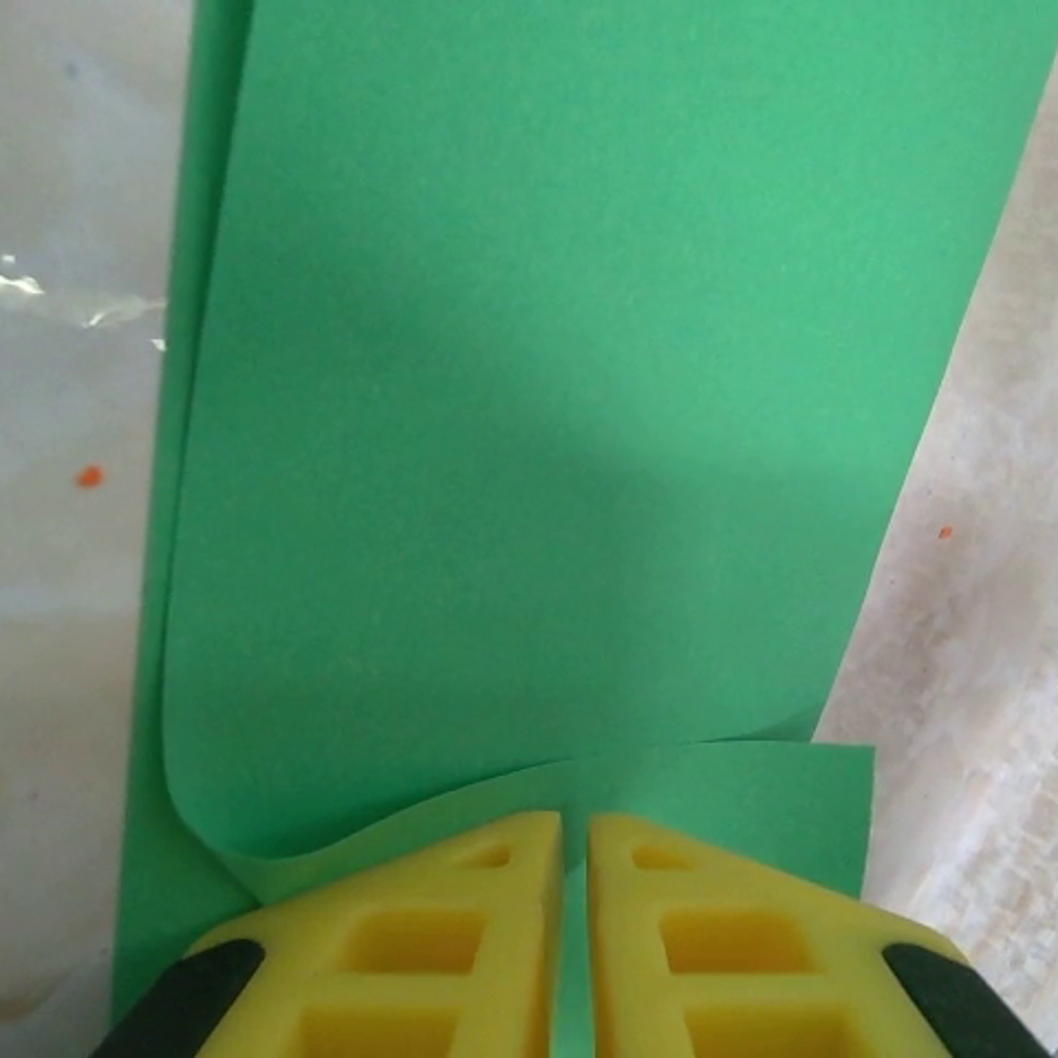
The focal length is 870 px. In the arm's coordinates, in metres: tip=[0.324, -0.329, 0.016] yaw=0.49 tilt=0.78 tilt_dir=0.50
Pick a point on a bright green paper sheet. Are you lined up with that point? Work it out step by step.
Bright green paper sheet: at (571, 298)
Spot straight below the gripper: (556, 840)
Offset right in the picture ≈ 0.002 m
Offset up in the picture ≈ 0.058 m
Picture right, in the arm's axes = (cos(yaw), sin(yaw)) = (cos(0.49), sin(0.49)) = (0.882, 0.471)
Picture up, in the arm's axes = (-sin(yaw), cos(yaw)) = (-0.471, 0.882)
Move = offset right × picture right + offset up × picture up = 0.002 × (0.882, 0.471) + 0.058 × (-0.471, 0.882) = (-0.026, 0.052) m
Goal = tip + move = (0.324, -0.329) + (-0.026, 0.052) = (0.298, -0.277) m
Length of the move = √((-0.026)² + 0.052²) = 0.058 m
Lined up (within 0.02 m)? 0.058 ≥ 0.02, so no
